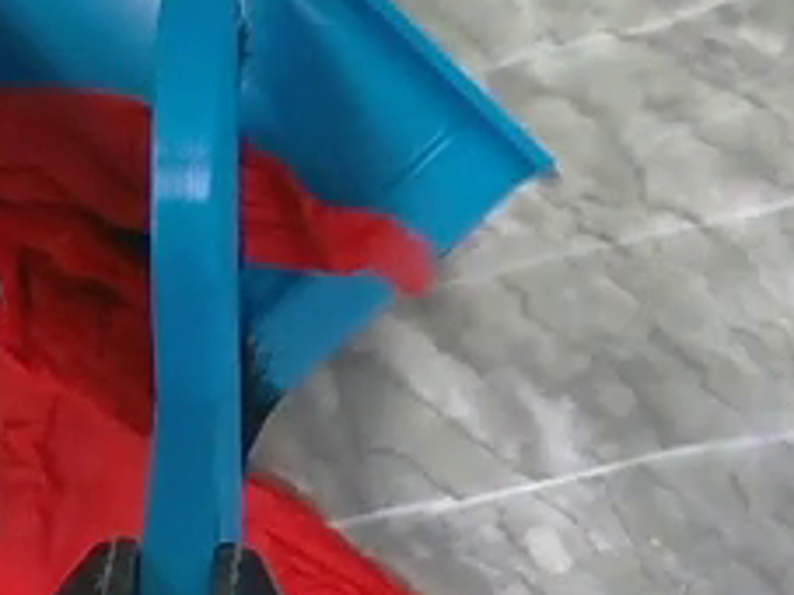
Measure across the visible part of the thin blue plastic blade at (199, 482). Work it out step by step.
True size ≈ 1.0 cm
Endpoints: (149, 480), (243, 485)
Size in pixels = √((243 - 149)² + (485 - 480)²) = 94 px
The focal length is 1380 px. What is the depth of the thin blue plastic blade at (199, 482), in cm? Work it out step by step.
Distance = focal length · true size / size in pixels = 1380 · 1.0 / 94 = 14.7 cm
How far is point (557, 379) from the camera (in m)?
0.246
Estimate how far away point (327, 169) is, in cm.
23.9
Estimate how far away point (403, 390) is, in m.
0.254
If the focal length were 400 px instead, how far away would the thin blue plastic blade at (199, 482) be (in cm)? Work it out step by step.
Distance = focal length · true size / size in pixels = 400 · 1.0 / 94 = 4.3 cm
